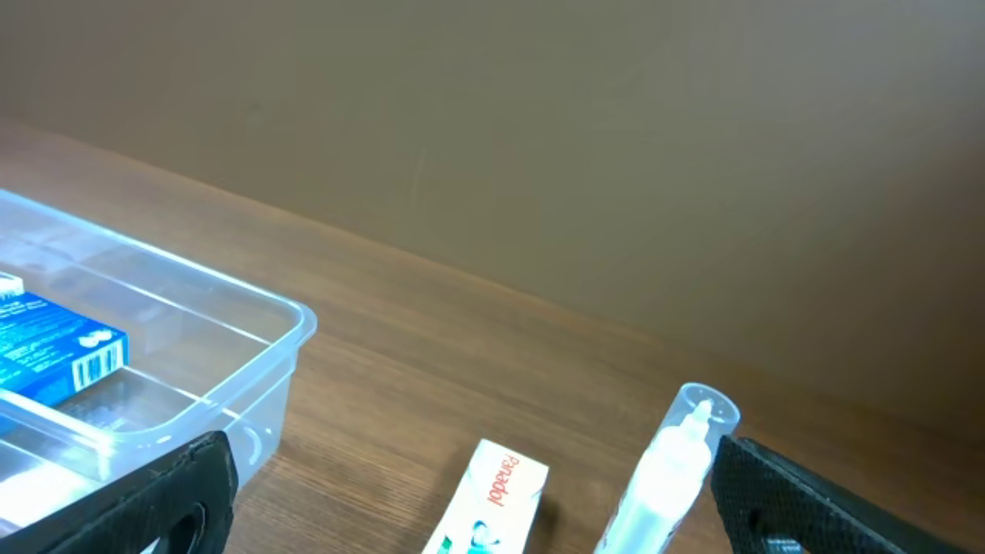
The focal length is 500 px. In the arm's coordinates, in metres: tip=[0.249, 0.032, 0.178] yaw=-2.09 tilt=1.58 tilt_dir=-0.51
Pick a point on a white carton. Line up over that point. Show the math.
White carton: at (484, 528)
Where the gripper would land: below the picture
Error right in the picture ≈ 0.042 m
Error up in the picture ≈ 0.126 m
Picture right, in the arm's axes = (cos(yaw), sin(yaw)) = (cos(-2.09), sin(-2.09)) = (-0.496, -0.868)
Picture up, in the arm's axes = (-sin(yaw), cos(yaw)) = (0.868, -0.496)
Move = error right × picture right + error up × picture up = 0.042 × (-0.496, -0.868) + 0.126 × (0.868, -0.496) = (0.089, -0.099) m
Target = tip + move = (0.249, 0.032) + (0.089, -0.099) = (0.338, -0.067) m
Length of the move = √(0.089² + (-0.099)²) = 0.133 m
Lined up to begin with (within 0.02 m)? 0.133 ≥ 0.02, so no
